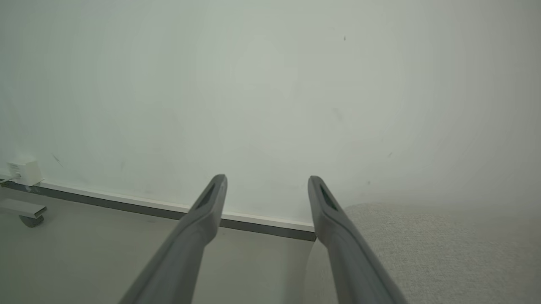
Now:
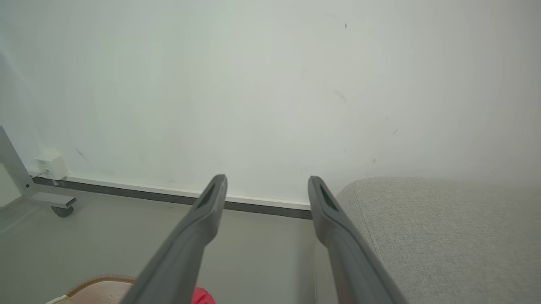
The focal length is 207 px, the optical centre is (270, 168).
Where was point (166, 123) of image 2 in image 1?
[149, 131]
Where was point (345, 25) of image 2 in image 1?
[344, 39]
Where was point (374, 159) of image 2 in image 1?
[370, 179]
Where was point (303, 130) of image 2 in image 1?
[296, 146]
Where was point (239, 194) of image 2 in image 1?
[228, 210]
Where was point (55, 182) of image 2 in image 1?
[27, 188]
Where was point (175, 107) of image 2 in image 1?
[160, 115]
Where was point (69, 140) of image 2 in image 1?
[45, 144]
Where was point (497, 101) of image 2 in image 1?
[498, 125]
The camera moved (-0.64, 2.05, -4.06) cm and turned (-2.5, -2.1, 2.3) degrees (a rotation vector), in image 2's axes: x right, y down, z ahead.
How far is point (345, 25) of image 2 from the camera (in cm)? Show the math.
In image 1: (344, 39)
Lens distortion: small
With the camera's turn undone = (344, 39) rotated by (2.5, 2.1, -2.3) degrees = (349, 21)
Parallax in x = 349 - 345 = 4 px, too small to triangulate
Depth by eye ≈ 45.8 cm
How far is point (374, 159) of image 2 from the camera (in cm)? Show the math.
In image 1: (370, 179)
Lens distortion: small
With the camera's turn undone = (370, 179) rotated by (2.5, 2.1, -2.3) degrees = (380, 166)
Parallax in y = 166 - 159 = 7 px, too small to triangulate
Depth by eye ≈ 60.8 cm
